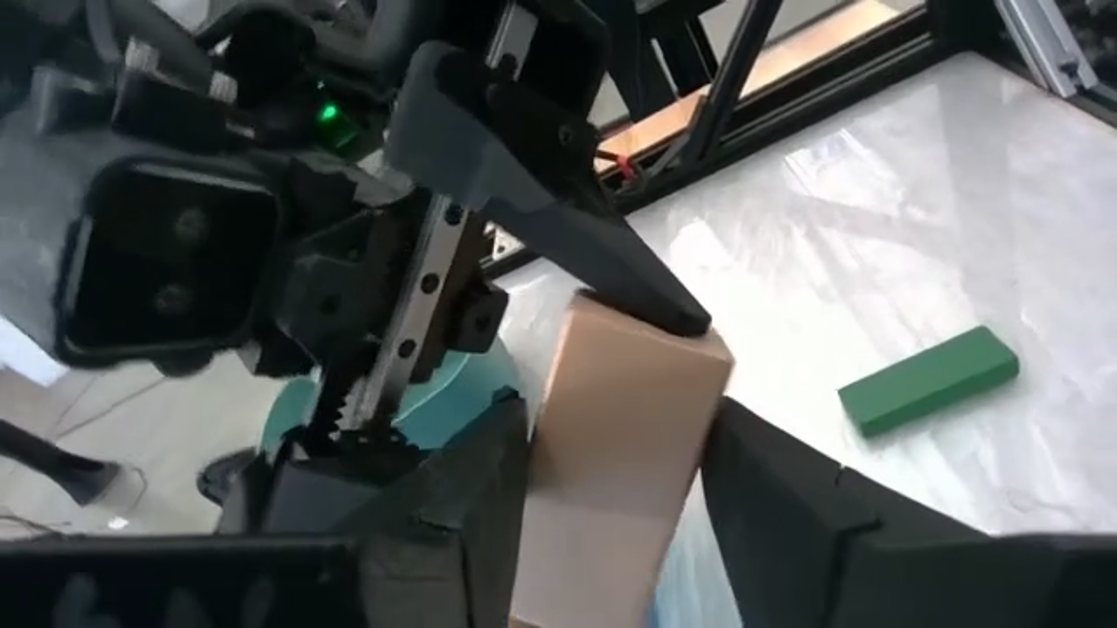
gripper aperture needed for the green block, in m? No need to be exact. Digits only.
0.03
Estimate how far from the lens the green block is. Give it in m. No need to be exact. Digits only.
0.27
